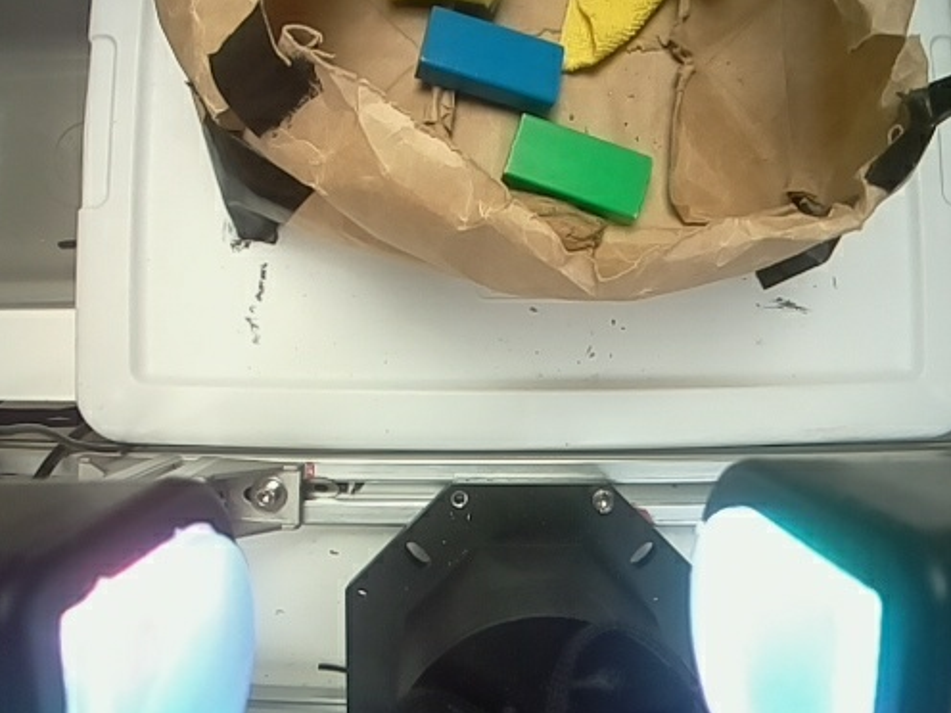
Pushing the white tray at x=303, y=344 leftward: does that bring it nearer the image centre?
no

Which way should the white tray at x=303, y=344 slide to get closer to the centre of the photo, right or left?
right

